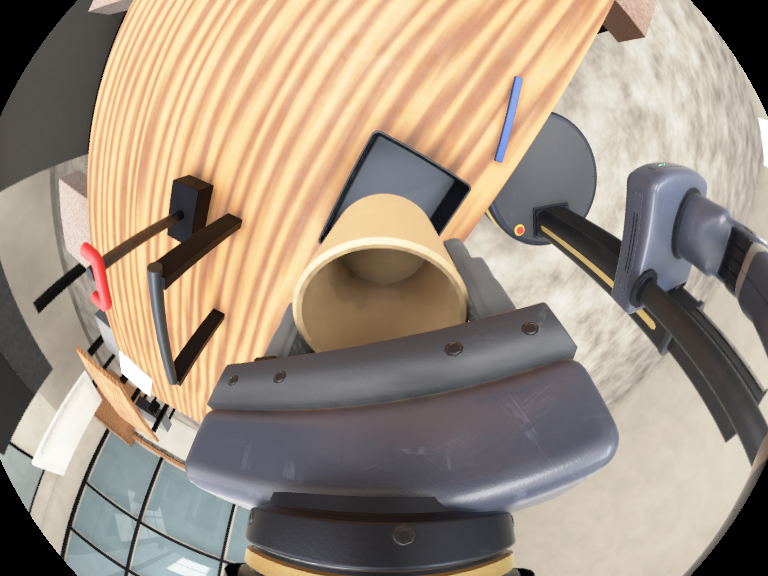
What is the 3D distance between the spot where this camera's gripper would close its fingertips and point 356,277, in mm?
38

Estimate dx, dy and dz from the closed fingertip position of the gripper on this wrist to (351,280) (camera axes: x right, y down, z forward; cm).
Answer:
(-2.4, 0.6, 2.4)

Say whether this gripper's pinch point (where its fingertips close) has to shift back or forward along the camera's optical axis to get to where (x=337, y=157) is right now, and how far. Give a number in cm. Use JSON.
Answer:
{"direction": "forward", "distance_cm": 20.4}

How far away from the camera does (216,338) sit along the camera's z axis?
586 mm

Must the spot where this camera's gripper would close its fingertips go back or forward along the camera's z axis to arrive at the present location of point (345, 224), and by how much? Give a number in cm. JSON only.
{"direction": "back", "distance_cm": 4.4}

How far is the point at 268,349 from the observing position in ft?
0.336

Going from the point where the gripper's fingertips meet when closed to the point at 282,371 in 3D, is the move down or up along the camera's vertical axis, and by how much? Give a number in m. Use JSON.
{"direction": "down", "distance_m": 0.037}

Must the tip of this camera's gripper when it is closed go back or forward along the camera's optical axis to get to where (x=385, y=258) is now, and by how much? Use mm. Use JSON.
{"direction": "forward", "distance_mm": 27}

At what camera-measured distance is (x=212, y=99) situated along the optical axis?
28.4 cm

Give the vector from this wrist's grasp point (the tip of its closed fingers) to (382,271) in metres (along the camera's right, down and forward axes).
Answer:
(-0.002, -0.001, 0.033)

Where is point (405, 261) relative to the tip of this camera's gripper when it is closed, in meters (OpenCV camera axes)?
(0.015, -0.008, 0.028)

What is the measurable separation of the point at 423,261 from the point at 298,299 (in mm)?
108

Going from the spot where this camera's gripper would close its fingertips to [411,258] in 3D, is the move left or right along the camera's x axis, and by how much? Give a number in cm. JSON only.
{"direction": "right", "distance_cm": 1.9}

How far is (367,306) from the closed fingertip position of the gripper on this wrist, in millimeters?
29

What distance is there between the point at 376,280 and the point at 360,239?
0.107 meters

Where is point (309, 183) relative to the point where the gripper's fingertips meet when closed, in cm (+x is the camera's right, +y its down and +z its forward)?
(-12.4, -16.1, 22.7)

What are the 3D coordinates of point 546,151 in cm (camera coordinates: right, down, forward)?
(62.3, -52.3, 73.4)

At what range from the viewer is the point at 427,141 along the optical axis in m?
0.345

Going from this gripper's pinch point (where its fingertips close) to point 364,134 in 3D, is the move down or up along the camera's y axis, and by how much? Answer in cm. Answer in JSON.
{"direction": "up", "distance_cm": 22.5}

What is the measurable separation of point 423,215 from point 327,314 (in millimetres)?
79
